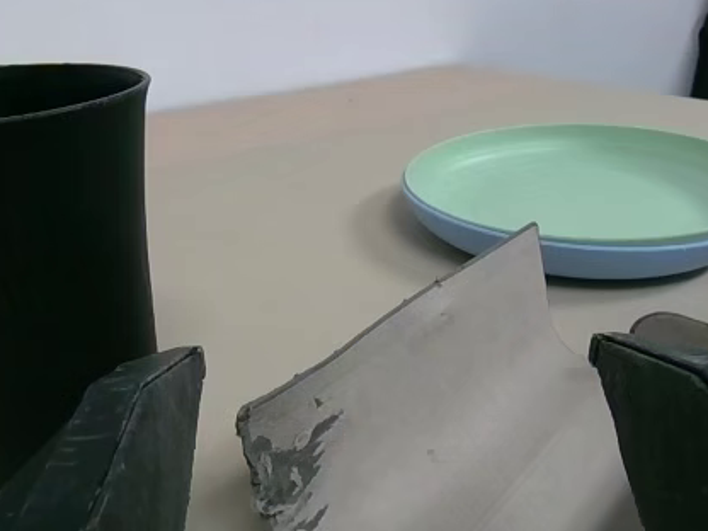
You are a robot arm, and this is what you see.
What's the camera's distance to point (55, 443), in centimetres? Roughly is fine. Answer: 7 centimetres
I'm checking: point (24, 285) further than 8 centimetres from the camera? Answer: yes
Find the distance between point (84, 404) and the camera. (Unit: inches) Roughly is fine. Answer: 3 inches
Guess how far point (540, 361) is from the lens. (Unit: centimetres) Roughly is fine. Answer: 25 centimetres
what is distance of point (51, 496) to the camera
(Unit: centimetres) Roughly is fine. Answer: 6 centimetres
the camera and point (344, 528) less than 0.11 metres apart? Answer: no
